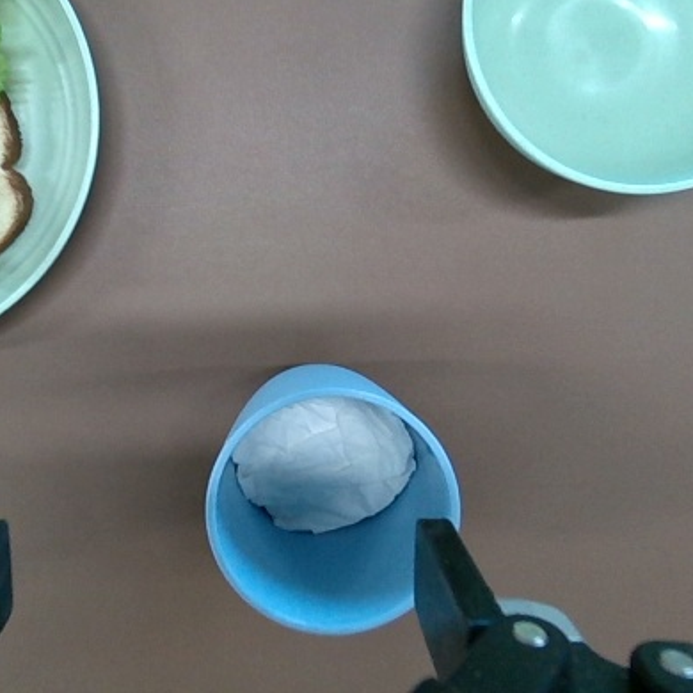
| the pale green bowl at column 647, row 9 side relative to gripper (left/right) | right |
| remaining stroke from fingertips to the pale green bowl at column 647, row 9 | 0.140 m |
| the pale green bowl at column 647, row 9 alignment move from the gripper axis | 0.175 m to the right and 0.163 m up |
